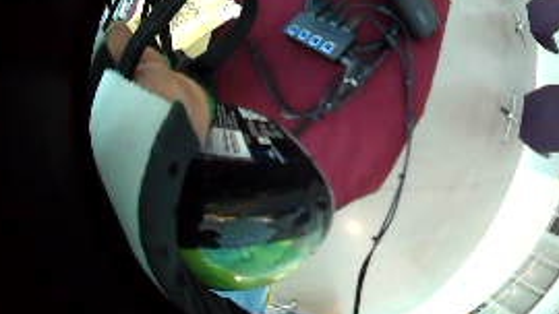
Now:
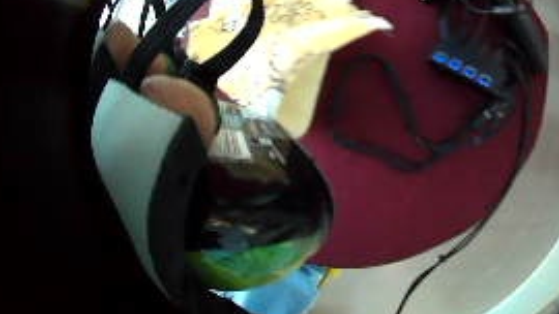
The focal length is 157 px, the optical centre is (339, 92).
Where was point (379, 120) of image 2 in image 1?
[244, 92]
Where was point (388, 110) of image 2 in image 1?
[250, 82]
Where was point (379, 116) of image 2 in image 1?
[244, 88]
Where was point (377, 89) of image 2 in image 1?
[240, 64]
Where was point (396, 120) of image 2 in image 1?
[258, 91]
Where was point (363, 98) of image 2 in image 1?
[229, 73]
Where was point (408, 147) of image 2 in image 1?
[273, 114]
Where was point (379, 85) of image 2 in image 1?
[242, 60]
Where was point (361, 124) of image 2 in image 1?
[230, 97]
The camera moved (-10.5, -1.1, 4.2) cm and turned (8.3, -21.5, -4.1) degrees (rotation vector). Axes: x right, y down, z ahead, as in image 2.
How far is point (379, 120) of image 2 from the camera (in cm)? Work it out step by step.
Match in image 1: (244, 92)
Lens distortion: too large to triangulate
Estimated depth ≈ 19.8 cm
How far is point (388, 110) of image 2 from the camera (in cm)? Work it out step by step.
Match in image 1: (250, 82)
Lens distortion: too large to triangulate
Estimated depth ≈ 19.7 cm
